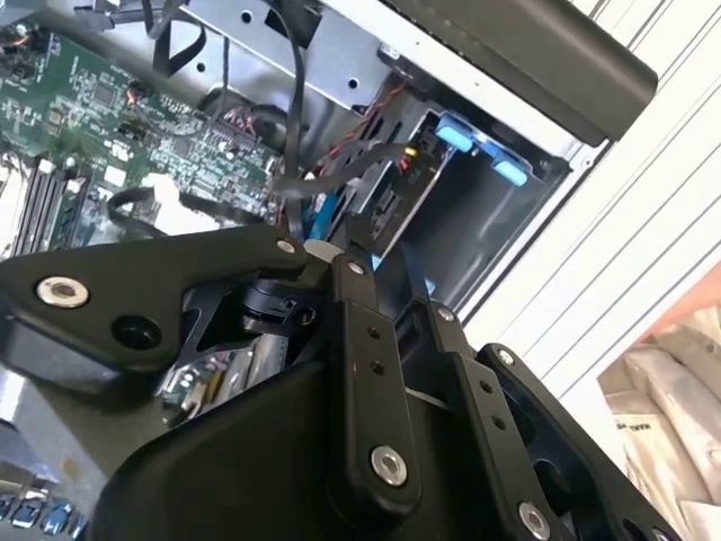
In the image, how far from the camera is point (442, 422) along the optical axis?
8.7 cm

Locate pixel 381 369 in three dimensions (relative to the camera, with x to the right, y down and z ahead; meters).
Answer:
(0.004, 0.019, 0.084)

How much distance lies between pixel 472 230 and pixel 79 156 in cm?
28.2

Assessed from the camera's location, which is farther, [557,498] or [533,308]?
[533,308]

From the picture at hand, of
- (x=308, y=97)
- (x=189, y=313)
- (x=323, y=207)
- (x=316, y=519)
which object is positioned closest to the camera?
(x=316, y=519)

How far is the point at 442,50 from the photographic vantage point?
0.166 m

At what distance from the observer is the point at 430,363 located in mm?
106

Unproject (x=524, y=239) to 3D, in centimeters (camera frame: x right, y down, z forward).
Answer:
(7.8, -1.4, 21.0)

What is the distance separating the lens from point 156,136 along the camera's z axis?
1.041 feet

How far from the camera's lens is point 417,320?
122 millimetres

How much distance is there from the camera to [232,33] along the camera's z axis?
0.221m

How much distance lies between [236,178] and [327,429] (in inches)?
11.52

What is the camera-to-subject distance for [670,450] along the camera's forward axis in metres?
0.574

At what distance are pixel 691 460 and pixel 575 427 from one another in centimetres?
63.3

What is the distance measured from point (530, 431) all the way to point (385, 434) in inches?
1.96

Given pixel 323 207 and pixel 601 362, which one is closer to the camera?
pixel 323 207

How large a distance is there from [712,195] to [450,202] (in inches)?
10.78

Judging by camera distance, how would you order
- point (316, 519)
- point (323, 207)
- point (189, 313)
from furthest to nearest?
1. point (323, 207)
2. point (189, 313)
3. point (316, 519)

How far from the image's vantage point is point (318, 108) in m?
0.327

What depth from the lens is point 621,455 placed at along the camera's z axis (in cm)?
56.5

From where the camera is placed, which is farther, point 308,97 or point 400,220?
point 308,97

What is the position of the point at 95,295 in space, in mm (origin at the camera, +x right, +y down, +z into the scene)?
(-41, 4, 68)

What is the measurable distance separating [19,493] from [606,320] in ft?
1.763
